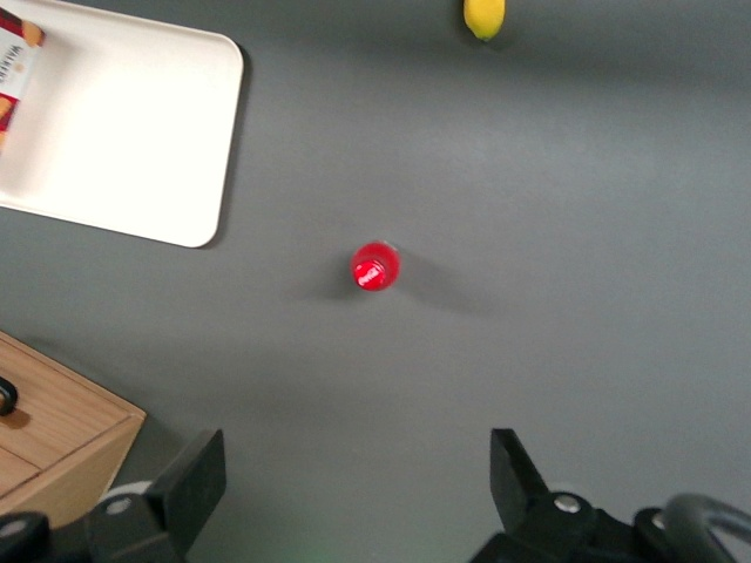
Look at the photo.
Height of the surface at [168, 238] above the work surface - 0.0 cm
